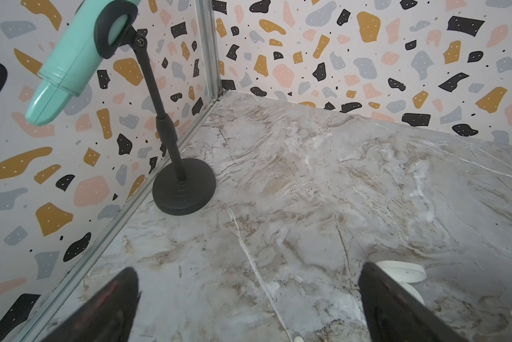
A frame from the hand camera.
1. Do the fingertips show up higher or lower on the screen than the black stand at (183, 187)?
Lower.
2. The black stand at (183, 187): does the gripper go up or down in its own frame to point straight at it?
Down.
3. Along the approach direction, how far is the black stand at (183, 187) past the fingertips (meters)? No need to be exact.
0.26 m.
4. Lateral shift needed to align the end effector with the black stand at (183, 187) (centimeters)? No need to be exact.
Left by 11 cm.
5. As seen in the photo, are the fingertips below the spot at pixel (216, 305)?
No.
